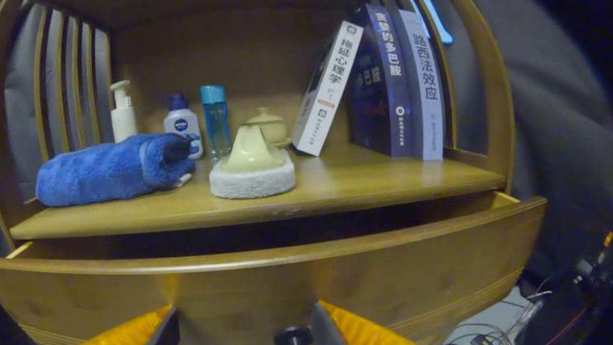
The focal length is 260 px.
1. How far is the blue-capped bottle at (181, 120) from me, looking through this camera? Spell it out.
four hundred nineteen millimetres
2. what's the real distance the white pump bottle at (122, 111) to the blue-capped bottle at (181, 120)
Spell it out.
one hundred nine millimetres
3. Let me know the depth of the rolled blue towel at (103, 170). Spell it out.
one hundred ninety-eight millimetres
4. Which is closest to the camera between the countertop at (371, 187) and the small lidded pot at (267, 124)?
the countertop
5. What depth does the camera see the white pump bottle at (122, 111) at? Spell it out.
three hundred sixty-four millimetres
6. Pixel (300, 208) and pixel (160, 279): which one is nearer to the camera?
pixel (160, 279)
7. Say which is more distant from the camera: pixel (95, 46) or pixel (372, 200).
pixel (95, 46)
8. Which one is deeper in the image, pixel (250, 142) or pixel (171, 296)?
pixel (250, 142)
